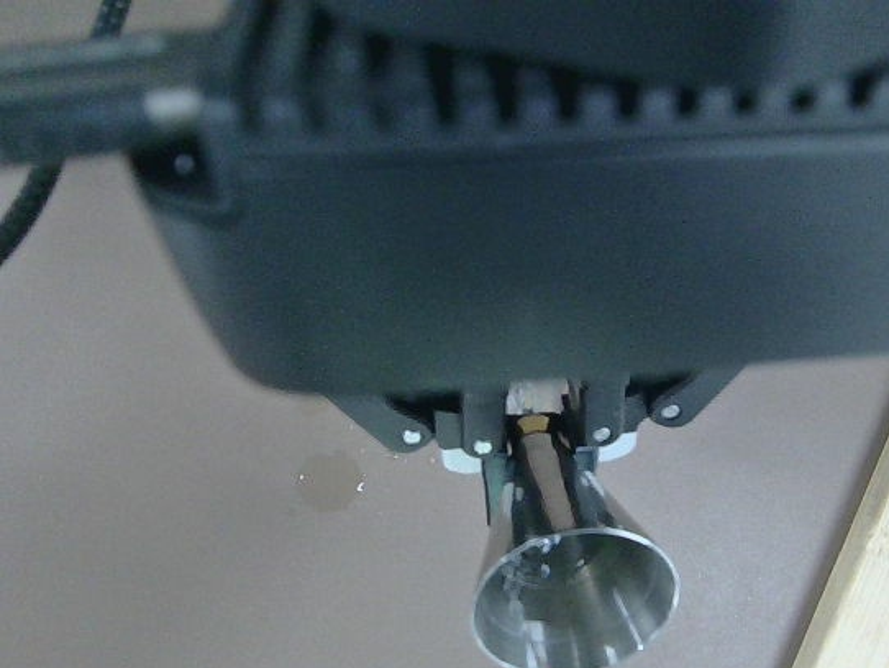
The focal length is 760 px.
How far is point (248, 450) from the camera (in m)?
0.35
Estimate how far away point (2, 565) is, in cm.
33.9
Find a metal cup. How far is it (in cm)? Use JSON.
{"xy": [578, 590], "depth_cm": 20.5}
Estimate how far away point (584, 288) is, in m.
0.07
